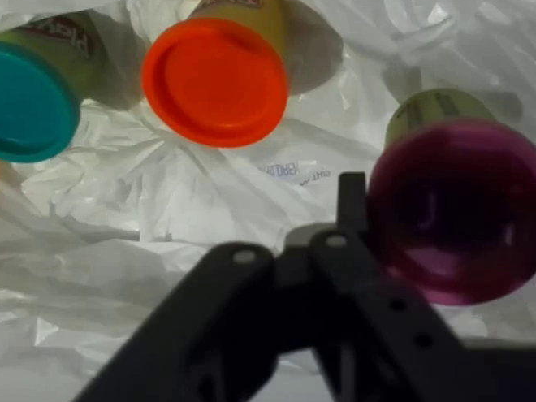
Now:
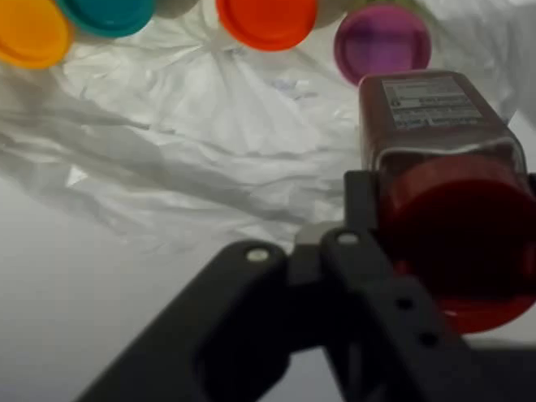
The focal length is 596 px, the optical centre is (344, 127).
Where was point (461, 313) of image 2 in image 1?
moved
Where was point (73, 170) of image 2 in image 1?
[39, 324]
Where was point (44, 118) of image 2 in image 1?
[6, 256]
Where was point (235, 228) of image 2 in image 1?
hidden
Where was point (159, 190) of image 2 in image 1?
hidden
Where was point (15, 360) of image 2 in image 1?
out of view
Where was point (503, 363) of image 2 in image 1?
on the gripper
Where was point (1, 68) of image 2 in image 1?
out of view
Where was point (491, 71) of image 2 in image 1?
out of view
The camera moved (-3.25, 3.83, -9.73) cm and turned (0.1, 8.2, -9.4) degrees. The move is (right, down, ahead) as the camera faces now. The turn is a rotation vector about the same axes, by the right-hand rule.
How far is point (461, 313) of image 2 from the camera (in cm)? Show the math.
Same point in image 1: it moved, so can't triangulate
Estimated depth ≈ 14.8 cm
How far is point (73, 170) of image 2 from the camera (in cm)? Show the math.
Same point in image 1: (39, 324)
Lens distortion: small
With the camera's turn undone = (39, 324) rotated by (-0.1, -8.2, 9.4) degrees = (-110, 279)
Shift in x = -110 − 73 = -183 px
Pixels from centre = -110 − 344 = -454 px
Depth = (focal length × move right − pixels from centre × move ahead) ÷ shift = (596 × (-3.25) − (-454) × (-9.73)) ÷ (-183) = (-1937 − 4417.42) ÷ (-183) = -6354.42 ÷ (-183) = 34.7 cm
